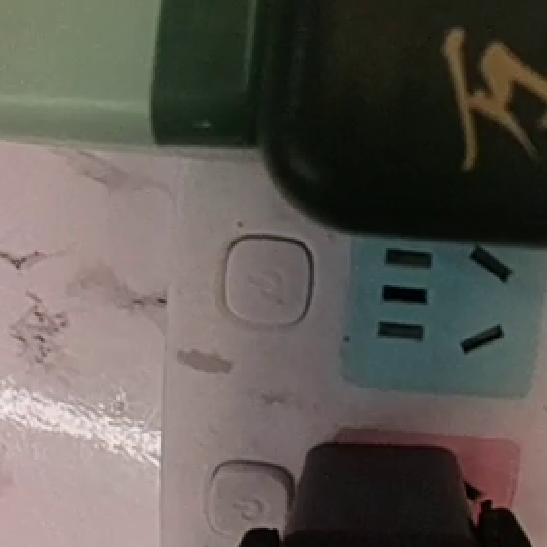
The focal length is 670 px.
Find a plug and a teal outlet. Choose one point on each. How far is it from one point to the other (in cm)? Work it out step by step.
Plug: pixel (375, 499), depth ≈ 9.0 cm
Teal outlet: pixel (439, 317), depth ≈ 11.1 cm
Offset in the image plane ≈ 2.6 cm
Depth offset = 11.1 − 9.0 = 2.1 cm
Straight-line distance = √(offset in the image plane² + depth offset²) = √(2.6² + 2.1²) = 3.3 cm
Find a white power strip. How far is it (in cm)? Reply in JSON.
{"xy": [206, 396], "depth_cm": 11.3}
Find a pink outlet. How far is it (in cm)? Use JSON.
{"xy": [495, 466], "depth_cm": 11.4}
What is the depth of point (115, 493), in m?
0.147
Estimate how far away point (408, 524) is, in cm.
8.2
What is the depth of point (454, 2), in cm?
5.3
